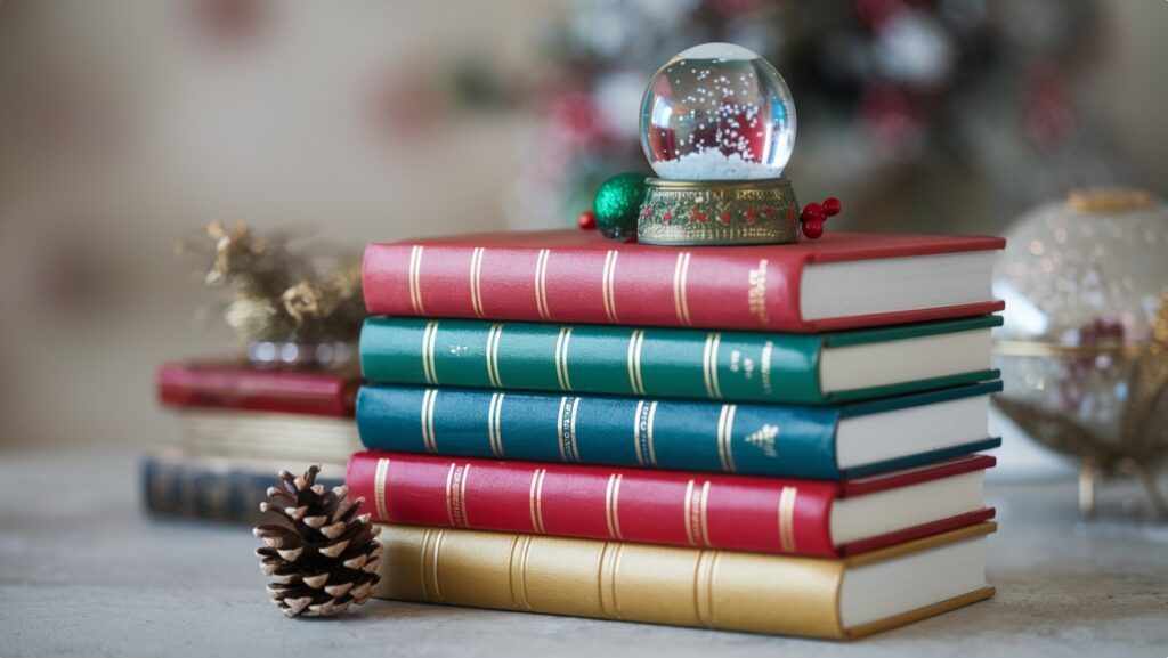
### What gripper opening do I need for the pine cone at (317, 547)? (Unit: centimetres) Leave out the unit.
5.0

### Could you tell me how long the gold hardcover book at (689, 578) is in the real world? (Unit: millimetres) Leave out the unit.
238

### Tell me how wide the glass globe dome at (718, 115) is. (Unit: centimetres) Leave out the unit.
6.2

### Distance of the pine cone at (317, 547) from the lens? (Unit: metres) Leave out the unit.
0.976

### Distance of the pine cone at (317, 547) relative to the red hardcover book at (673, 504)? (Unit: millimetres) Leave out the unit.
145

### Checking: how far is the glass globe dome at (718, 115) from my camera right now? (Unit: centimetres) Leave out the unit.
98.3

